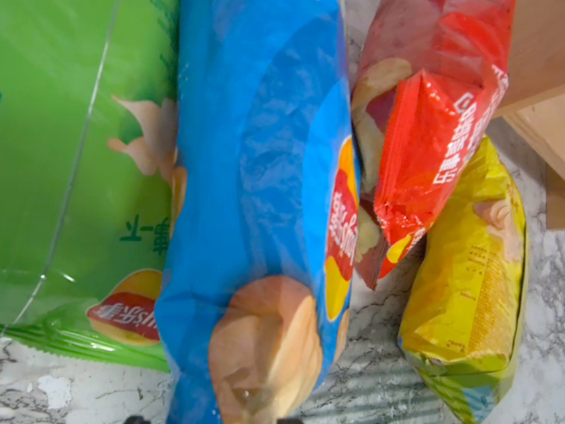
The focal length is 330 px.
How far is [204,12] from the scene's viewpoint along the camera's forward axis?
0.114 meters

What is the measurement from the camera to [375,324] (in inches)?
11.79

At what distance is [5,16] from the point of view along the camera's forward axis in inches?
3.30

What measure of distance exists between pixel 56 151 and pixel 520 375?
1.909ft

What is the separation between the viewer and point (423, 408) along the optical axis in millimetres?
333

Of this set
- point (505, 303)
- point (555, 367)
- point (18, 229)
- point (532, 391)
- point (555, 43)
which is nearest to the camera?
point (18, 229)

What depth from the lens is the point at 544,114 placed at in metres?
0.372

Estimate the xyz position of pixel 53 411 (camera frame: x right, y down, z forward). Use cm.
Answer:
(-10.7, 8.8, 13.0)

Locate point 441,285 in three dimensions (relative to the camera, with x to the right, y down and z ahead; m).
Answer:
(0.116, 0.054, 0.279)

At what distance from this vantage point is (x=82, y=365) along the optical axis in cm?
14.2

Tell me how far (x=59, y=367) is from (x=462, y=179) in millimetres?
330

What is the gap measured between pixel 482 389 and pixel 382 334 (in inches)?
3.35

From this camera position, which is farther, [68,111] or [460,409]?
[460,409]

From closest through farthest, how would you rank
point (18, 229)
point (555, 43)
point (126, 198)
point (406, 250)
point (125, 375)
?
point (18, 229) < point (126, 198) < point (125, 375) < point (406, 250) < point (555, 43)

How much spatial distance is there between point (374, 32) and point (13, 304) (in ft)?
0.710

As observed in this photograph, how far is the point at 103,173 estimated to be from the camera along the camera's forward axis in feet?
0.348

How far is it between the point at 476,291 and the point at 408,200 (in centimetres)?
11.6

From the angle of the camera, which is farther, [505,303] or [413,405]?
[413,405]

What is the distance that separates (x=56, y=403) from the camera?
0.432ft

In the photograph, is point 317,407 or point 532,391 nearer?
point 317,407

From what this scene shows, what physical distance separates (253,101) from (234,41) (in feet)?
0.064

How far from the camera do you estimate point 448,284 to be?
276 millimetres

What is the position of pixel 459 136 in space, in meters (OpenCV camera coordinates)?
(0.080, -0.032, 0.182)
